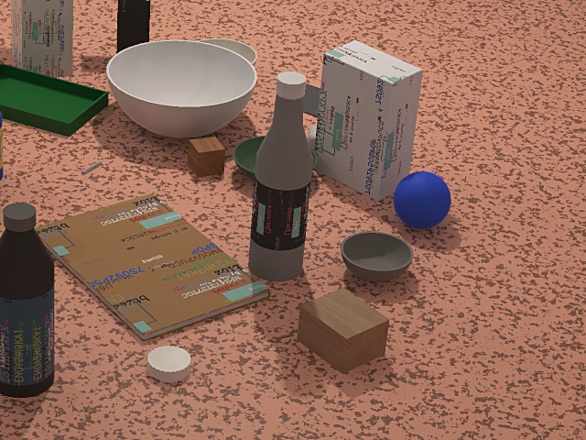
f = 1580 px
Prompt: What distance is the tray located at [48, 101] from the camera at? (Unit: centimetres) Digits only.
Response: 203

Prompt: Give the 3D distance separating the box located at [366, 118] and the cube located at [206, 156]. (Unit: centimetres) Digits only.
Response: 20

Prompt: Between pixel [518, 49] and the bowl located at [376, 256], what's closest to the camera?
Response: bowl located at [376, 256]

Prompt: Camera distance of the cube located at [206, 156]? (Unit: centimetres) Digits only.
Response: 189

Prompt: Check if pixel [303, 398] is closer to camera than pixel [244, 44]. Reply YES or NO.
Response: YES

